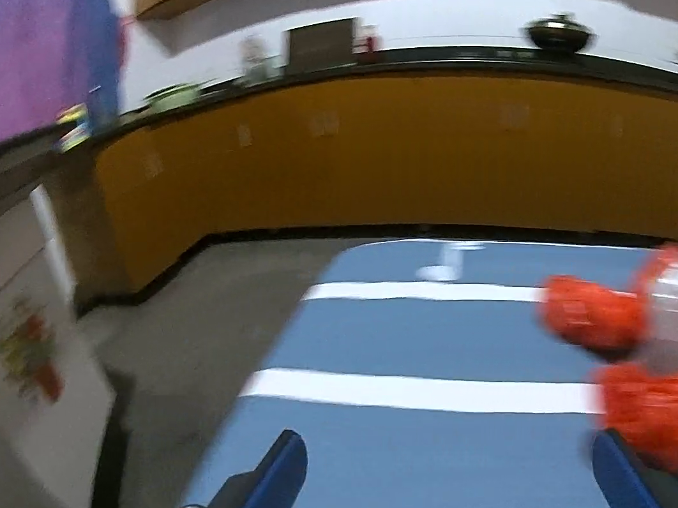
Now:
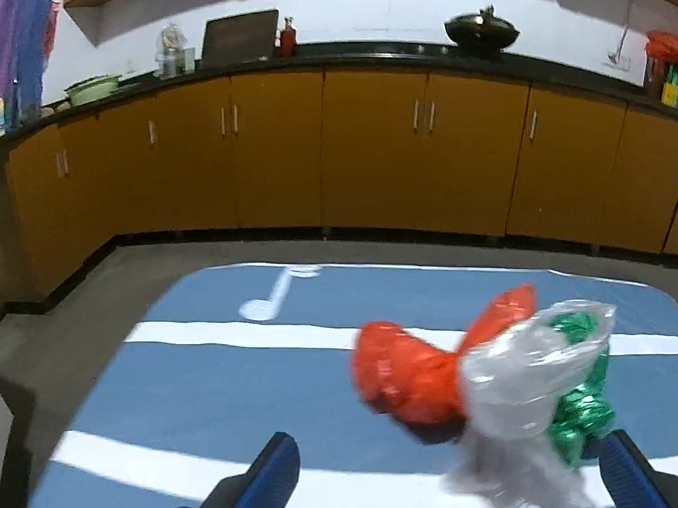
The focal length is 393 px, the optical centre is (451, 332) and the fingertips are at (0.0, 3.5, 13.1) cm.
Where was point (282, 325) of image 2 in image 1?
[465, 283]
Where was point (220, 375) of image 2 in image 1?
[419, 320]
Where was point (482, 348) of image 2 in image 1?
[663, 280]
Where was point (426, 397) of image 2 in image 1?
[613, 327]
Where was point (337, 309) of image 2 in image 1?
[509, 274]
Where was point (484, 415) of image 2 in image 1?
[667, 323]
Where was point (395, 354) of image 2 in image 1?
[585, 297]
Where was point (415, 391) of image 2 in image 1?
[605, 323]
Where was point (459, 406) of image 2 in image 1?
[638, 330]
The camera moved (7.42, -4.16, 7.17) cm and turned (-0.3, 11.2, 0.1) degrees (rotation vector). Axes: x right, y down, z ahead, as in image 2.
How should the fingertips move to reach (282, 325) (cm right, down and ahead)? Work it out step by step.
Same point in image 1: (465, 283)
Lens distortion: too large to triangulate
Estimated depth ≈ 29.3 cm
Right of the camera ≈ -13.5 cm
Down from the camera ≈ -0.6 cm
Offset = (right, down, depth) - fingertips = (-13.5, -0.6, 29.3) - (0.0, 3.5, 13.1) = (-13.5, -4.1, 16.2) cm
Between the fingers? no
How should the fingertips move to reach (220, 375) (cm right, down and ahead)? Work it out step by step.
Same point in image 1: (419, 320)
Lens distortion: too large to triangulate
Estimated depth ≈ 24.1 cm
Right of the camera ≈ -16.3 cm
Down from the camera ≈ 3.1 cm
Offset = (right, down, depth) - fingertips = (-16.3, 3.1, 24.1) - (0.0, 3.5, 13.1) = (-16.3, -0.4, 11.0) cm
Between the fingers? no
